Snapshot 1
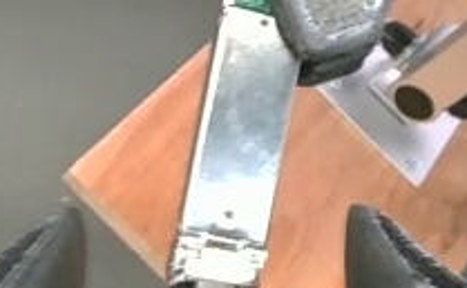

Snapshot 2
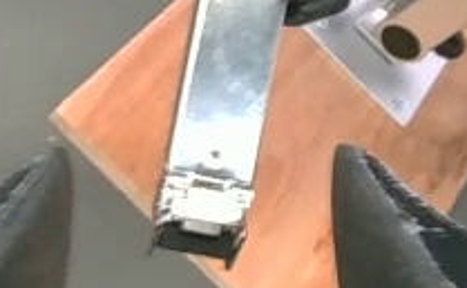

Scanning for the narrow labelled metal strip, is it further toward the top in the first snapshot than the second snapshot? No
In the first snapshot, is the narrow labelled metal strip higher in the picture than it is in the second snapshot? No
